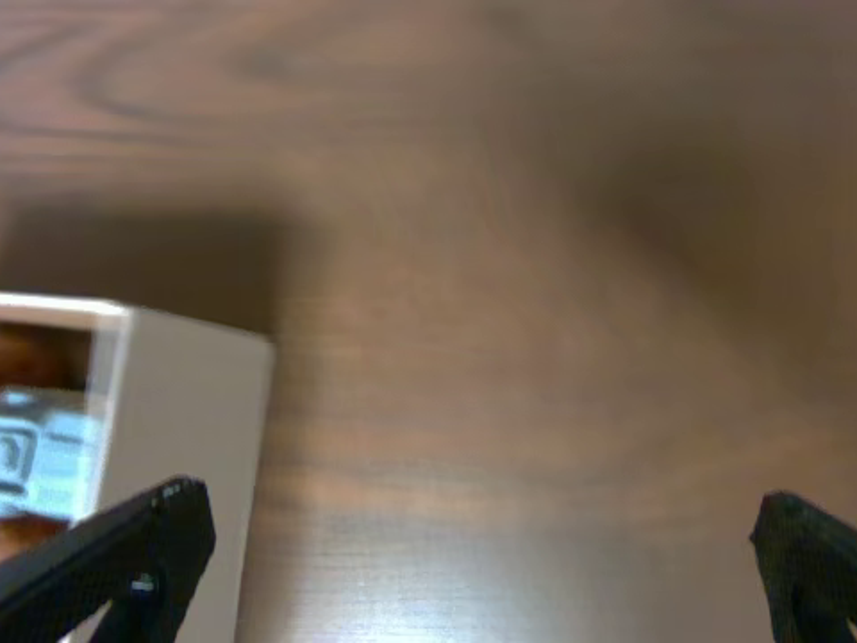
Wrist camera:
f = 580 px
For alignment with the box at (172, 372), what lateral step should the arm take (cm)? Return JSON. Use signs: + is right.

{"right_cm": -11.2}

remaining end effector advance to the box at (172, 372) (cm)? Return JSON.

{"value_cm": 10.9}

